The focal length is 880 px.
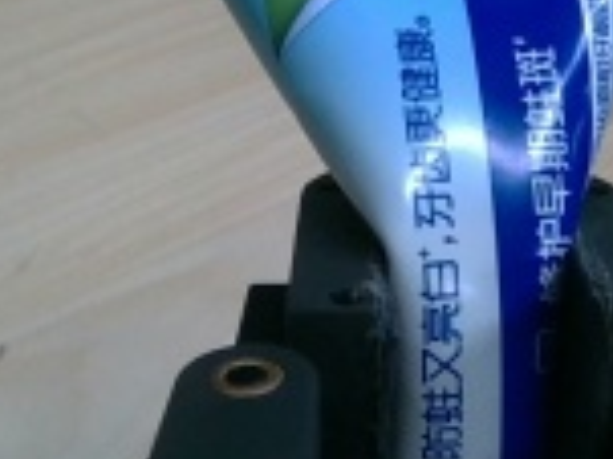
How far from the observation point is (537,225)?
8.3cm

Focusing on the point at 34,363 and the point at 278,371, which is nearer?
the point at 278,371

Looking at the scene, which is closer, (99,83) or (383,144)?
(383,144)

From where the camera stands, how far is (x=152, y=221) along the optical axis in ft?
0.91

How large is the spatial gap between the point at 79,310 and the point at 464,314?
184 millimetres

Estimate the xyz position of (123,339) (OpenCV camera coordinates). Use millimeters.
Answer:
(-49, 30, 247)

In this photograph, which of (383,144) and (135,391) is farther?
(135,391)

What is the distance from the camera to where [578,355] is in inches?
3.20

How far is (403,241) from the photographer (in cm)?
8.3

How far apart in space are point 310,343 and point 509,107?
29mm

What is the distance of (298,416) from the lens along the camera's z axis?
0.221ft

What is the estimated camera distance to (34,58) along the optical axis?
1.046ft

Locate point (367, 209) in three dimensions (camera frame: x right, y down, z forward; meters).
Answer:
(0.006, -0.002, 0.084)

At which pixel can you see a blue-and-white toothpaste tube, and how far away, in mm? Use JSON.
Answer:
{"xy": [452, 75], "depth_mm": 81}

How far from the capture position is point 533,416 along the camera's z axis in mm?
86

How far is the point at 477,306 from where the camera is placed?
84 mm
